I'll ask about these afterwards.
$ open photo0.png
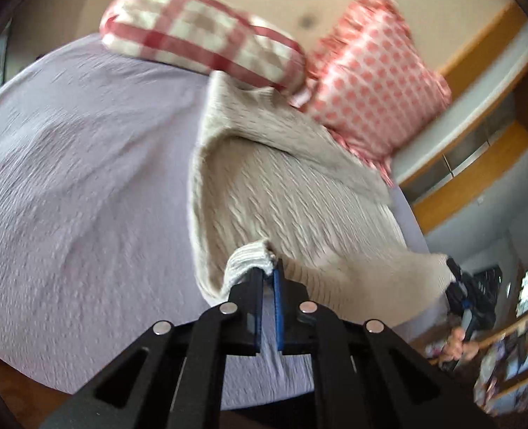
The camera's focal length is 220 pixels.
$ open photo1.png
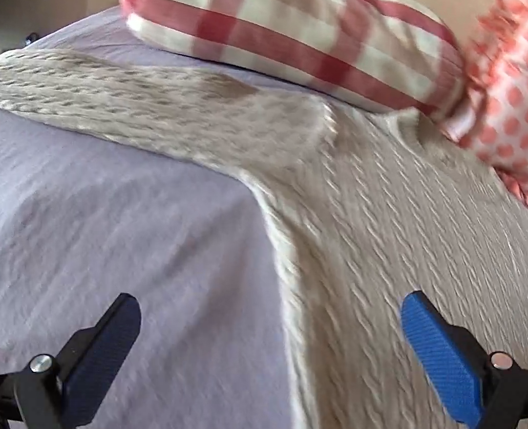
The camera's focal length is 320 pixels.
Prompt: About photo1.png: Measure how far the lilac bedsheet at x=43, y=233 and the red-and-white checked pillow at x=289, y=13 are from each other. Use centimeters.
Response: That's roughly 28.4 centimetres.

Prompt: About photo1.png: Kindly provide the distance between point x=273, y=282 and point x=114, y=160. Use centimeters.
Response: 12.6 centimetres

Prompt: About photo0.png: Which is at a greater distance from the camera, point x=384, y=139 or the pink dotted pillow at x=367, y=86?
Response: Point x=384, y=139 is the more distant one.

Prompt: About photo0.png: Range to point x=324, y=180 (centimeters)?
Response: I'd estimate 33.9 centimetres.

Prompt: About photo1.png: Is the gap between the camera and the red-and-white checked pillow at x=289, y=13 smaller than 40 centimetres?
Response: Yes.

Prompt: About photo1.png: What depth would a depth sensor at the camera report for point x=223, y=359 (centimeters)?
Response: Somewhere near 13.7 centimetres.

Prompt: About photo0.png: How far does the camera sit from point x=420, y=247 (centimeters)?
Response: Approximately 52.1 centimetres.

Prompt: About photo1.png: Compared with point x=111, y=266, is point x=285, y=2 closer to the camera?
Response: No.

